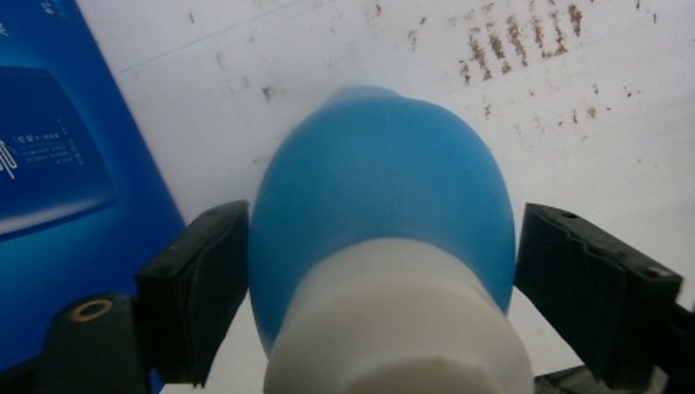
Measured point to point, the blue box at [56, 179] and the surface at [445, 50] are 0.203 metres apart.
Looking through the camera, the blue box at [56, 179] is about 0.150 metres away.
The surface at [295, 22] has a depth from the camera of 0.201 metres.
